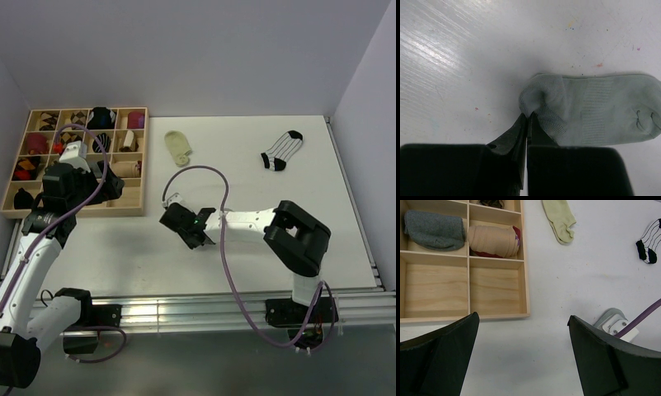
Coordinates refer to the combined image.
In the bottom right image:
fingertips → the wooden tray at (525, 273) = 0.19 m.
